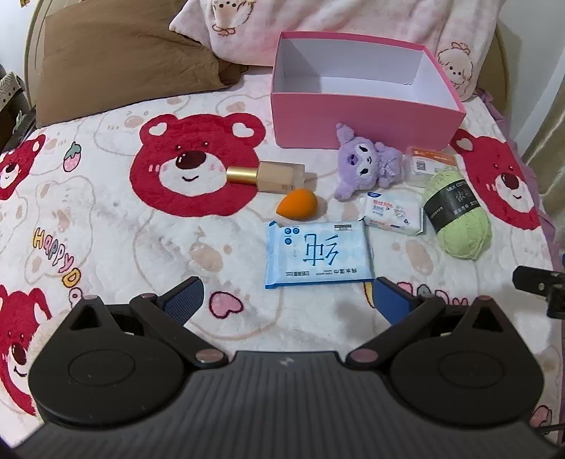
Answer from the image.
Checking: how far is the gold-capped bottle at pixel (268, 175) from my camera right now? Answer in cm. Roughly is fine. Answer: Depth: 36 cm.
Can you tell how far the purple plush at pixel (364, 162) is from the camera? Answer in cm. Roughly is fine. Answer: It's roughly 35 cm from the lens.
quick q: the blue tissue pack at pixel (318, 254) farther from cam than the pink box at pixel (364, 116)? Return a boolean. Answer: False
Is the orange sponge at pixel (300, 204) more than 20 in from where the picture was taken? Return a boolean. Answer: False
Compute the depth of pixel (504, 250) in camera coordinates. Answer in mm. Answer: Roughly 307 mm.
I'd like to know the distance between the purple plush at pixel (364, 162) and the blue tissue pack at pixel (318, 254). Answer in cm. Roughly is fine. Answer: About 15 cm.
